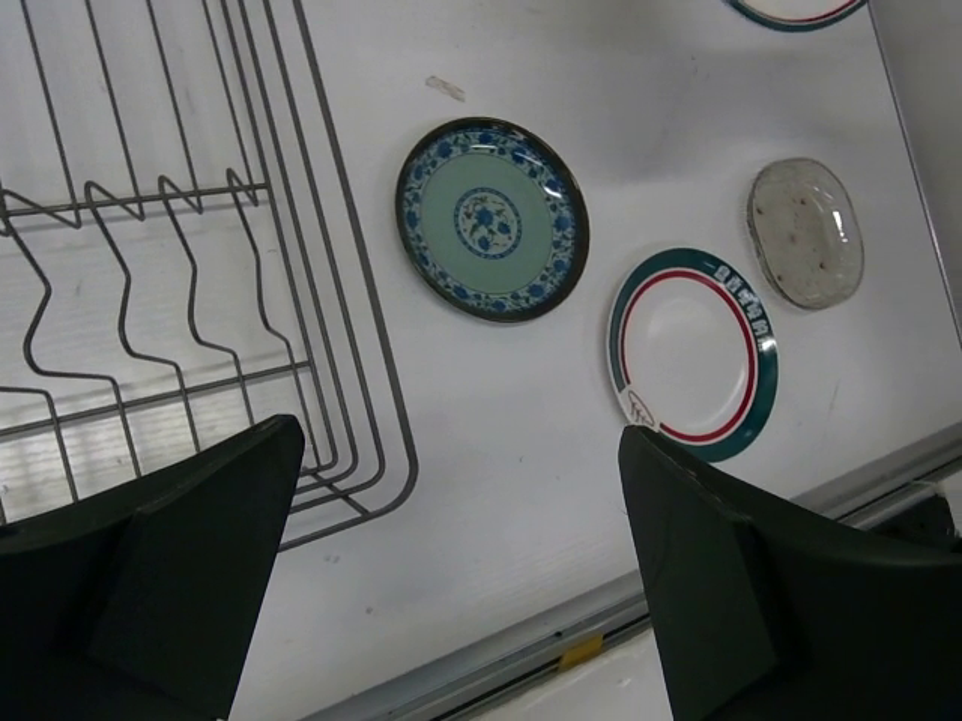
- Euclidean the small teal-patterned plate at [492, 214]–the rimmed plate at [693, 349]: 203 mm.
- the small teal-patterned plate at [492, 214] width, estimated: 149 mm.
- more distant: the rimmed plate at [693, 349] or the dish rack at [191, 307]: The rimmed plate.
